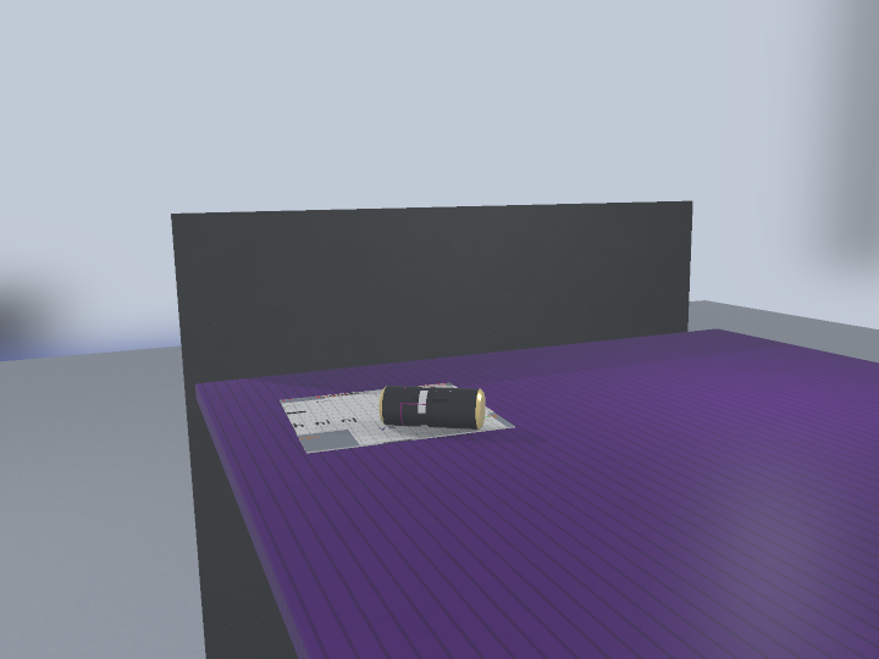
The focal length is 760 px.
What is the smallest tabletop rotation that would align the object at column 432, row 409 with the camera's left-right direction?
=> 12 deg
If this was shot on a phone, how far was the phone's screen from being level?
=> 80 deg
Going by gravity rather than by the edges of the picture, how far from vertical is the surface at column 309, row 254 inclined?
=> 0 deg
